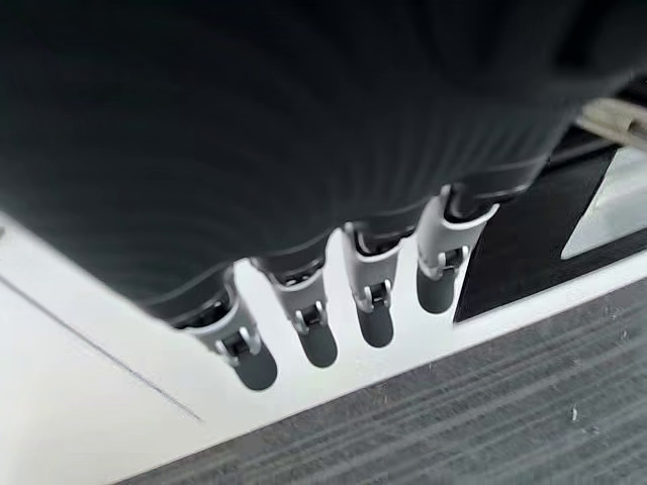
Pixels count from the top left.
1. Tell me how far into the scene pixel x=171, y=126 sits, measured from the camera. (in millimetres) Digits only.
45
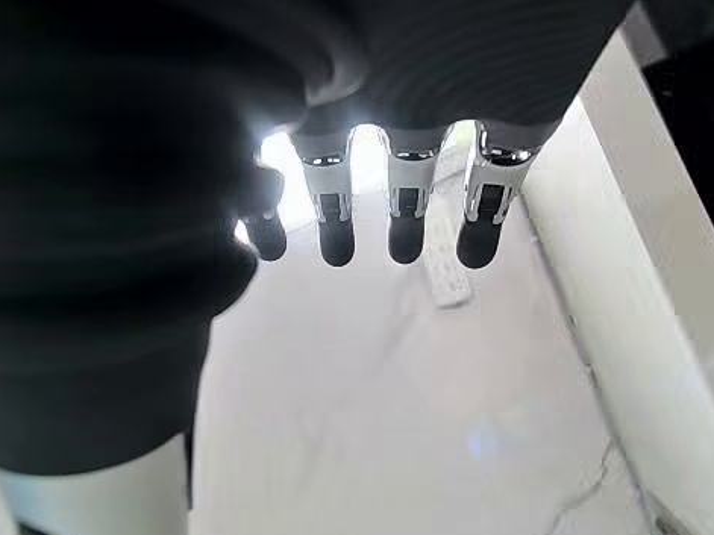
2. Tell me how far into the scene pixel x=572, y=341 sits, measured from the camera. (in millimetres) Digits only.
789
